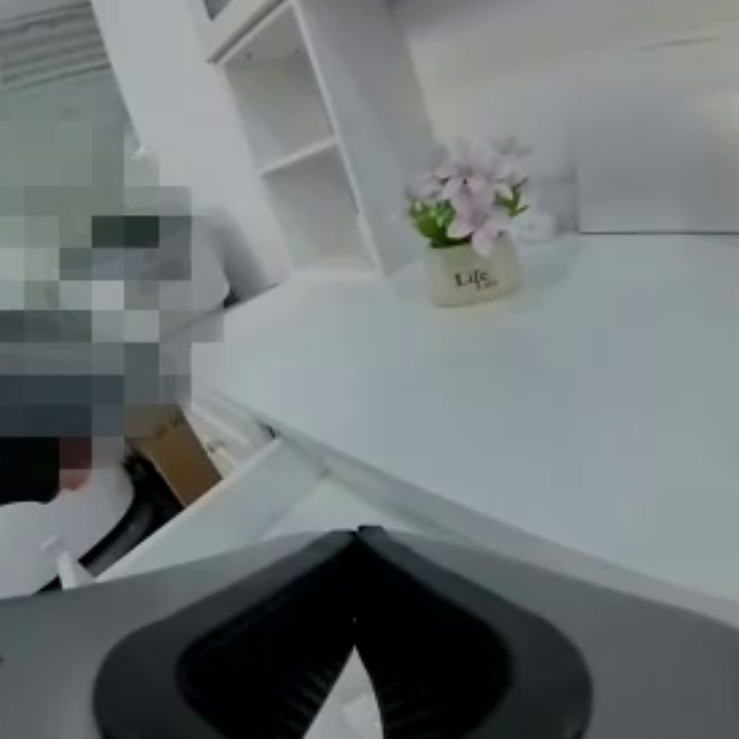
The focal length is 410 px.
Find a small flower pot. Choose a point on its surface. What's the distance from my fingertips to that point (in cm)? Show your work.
Where the fingertips would meet: pixel (331, 519), depth ≈ 10.7 cm
Small flower pot: pixel (459, 281), depth ≈ 48.9 cm
Forward = object depth - fingertip depth = 48.9 - 10.7 = 38.2 cm
Right of the fingertips ≈ 13.3 cm
Down from the fingertips ≈ -10.9 cm
Straight-line distance = sqrt(forward^2 + right^2 + down^2) = sqrt(38.2^2 + 13.3^2 + (-10.9)^2) = 41.9 cm
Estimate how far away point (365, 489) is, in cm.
44.5
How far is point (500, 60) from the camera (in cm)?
59.6
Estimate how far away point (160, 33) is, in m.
1.196
